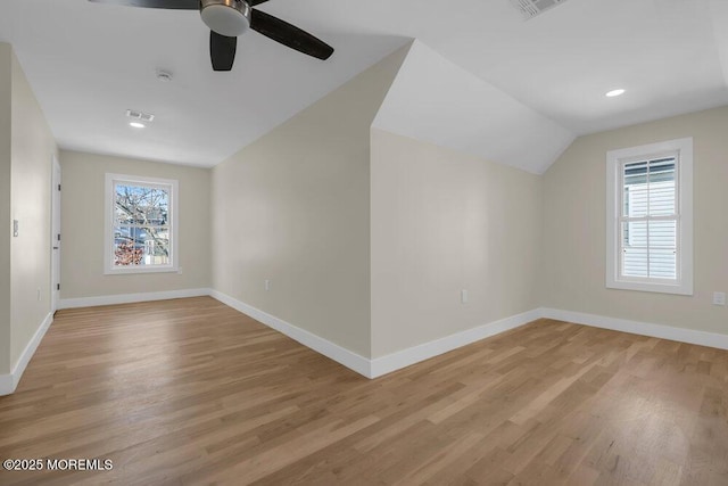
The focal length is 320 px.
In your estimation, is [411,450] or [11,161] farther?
[11,161]

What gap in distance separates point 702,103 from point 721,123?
0.33m

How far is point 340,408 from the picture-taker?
82.7 inches

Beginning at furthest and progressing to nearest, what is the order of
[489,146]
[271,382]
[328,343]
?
[489,146] > [328,343] > [271,382]

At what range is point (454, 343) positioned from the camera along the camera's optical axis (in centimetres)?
323

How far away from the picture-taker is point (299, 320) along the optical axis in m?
3.46

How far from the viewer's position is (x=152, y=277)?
5648mm

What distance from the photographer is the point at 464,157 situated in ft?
11.3

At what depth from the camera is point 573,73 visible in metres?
2.64

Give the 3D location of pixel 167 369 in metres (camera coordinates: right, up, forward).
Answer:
(-1.62, -1.04, 2.68)

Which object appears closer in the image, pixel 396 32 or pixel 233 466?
pixel 233 466

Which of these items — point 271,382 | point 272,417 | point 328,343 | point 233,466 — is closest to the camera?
point 233,466

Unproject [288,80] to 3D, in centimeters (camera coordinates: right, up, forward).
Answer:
(-63, 136, 272)

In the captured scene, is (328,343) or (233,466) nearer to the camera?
(233,466)

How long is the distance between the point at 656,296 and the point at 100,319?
22.4ft

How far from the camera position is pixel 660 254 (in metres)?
3.76

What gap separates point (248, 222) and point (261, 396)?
2.82 meters

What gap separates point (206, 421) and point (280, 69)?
8.27 ft

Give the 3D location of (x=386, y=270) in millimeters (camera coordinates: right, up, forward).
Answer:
(184, -226, 2691)

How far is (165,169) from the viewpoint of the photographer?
573cm

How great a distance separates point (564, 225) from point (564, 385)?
2.65 m

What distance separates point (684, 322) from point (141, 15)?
552 cm

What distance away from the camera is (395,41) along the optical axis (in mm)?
2203
